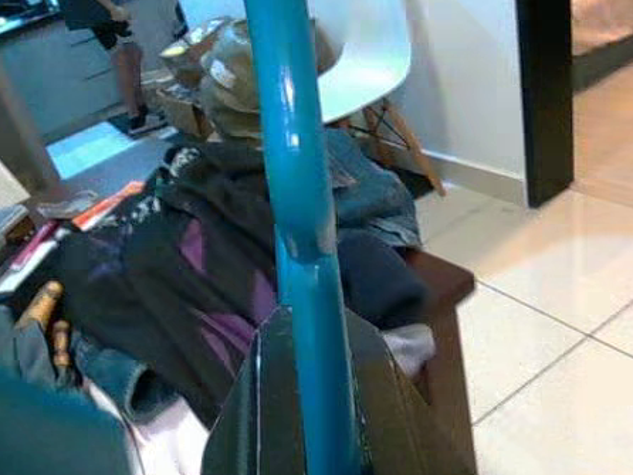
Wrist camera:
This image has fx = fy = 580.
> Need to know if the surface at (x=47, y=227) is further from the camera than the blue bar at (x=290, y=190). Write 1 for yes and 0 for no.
1
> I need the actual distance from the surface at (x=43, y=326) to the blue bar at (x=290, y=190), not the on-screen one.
That's roughly 14.7 inches.
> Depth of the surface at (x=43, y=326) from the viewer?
Somewhere near 15.0 inches.
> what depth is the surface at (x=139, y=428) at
It's roughly 13.1 inches from the lens.
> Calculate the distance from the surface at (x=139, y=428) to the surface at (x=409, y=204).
Just about 11.8 inches.
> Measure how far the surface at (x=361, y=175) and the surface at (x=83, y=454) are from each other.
That's roughly 17.1 inches.
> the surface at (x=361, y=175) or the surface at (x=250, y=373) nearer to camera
Pretty sure it's the surface at (x=250, y=373).
